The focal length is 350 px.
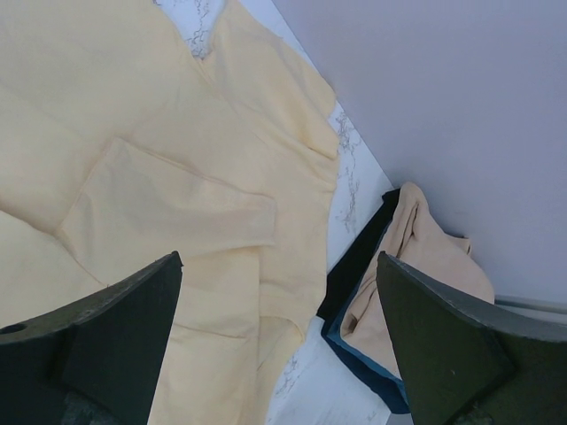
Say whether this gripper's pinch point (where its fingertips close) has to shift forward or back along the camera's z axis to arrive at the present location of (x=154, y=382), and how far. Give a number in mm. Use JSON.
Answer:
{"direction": "back", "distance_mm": 31}

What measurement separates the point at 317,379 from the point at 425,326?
0.385 meters

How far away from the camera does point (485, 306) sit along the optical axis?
8.9 centimetres

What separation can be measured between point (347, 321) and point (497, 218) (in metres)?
0.260

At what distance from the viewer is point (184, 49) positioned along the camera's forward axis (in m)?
0.358

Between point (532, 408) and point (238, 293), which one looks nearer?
point (532, 408)

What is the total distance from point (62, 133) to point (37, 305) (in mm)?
143

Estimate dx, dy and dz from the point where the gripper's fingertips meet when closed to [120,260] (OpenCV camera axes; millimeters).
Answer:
(-144, 22, 164)

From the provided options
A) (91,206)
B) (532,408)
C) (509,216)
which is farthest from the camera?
(509,216)

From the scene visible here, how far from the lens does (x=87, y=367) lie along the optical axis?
7.8 cm

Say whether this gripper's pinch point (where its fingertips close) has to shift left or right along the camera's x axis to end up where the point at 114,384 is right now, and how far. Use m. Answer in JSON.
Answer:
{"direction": "left", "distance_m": 0.042}

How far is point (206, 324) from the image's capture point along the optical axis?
35.7 centimetres

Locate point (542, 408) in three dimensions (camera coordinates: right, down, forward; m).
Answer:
(0.044, 0.033, 0.059)

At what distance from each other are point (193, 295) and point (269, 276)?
9.4 centimetres

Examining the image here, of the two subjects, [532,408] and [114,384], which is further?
[114,384]

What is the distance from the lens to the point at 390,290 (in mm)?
132

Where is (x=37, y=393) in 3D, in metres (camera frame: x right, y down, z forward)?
(-0.045, 0.033, 0.063)

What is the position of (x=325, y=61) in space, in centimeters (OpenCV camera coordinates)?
(5.7, -20.0, 45.4)

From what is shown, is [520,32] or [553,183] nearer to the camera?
[520,32]

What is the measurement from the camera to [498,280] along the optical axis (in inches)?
22.48

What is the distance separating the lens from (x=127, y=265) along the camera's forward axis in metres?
0.316

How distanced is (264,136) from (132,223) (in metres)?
0.181

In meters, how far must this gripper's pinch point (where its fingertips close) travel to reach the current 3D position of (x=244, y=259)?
0.243

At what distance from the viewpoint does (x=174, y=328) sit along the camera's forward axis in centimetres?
33.8

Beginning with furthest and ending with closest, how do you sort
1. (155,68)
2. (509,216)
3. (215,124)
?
(509,216) > (215,124) > (155,68)

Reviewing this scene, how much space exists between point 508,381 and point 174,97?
35.6 cm

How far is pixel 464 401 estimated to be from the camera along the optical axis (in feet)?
0.258
